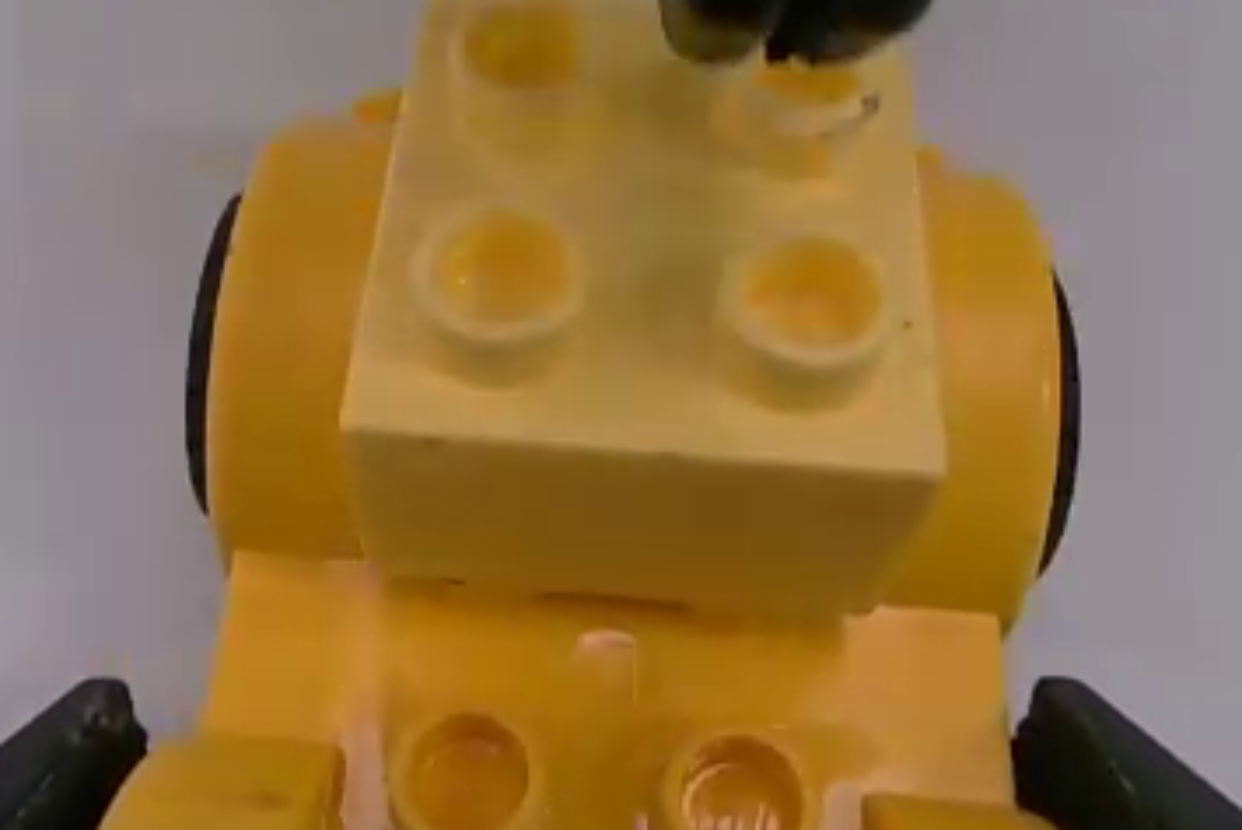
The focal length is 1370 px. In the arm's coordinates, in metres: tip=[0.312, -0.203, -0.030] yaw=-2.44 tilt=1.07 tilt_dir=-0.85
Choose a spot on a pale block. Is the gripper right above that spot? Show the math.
Pale block: pixel (645, 513)
Spot straight below the gripper: (557, 764)
Error right in the image ≈ 0.005 m
Error up in the image ≈ 0.006 m
Image right, in the arm's axes = (cos(yaw), sin(yaw)) = (cos(-2.44), sin(-2.44)) = (-0.764, -0.645)
Image up, in the arm's axes = (-sin(yaw), cos(yaw)) = (0.645, -0.764)
Move = error right * image right + error up * image up = 0.005 * (-0.764, -0.645) + 0.006 * (0.645, -0.764) = (0.000, -0.008) m
New position = tip + move = (0.312, -0.203) + (0.000, -0.008) = (0.312, -0.211) m
Distance to move = sqrt(0.000^2 + (-0.008)^2) = 0.008 m
Lined up (within 0.02 m)? 0.008 < 0.02, so yes
